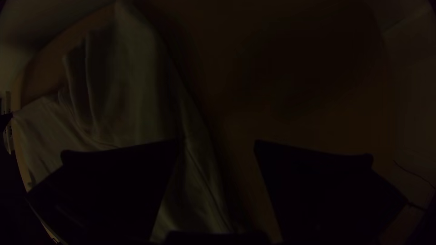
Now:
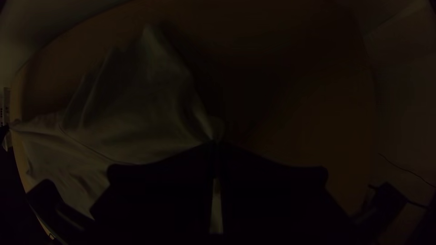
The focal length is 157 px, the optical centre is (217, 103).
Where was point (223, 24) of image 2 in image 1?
[241, 18]
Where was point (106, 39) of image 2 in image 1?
[99, 39]
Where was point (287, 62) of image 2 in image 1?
[318, 67]
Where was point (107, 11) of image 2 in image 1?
[102, 7]
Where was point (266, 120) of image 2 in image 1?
[294, 140]
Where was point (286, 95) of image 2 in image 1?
[317, 108]
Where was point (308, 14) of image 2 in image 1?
[334, 10]
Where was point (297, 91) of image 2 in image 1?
[328, 103]
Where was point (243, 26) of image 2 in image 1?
[265, 21]
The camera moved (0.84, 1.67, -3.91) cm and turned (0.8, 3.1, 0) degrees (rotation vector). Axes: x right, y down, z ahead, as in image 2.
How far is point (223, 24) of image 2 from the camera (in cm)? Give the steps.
Match in image 1: (241, 18)
Lens distortion: too large to triangulate
Depth: about 18.3 cm
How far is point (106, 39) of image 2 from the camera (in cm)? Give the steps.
Match in image 1: (99, 39)
Lens distortion: too large to triangulate
Depth: about 17.8 cm
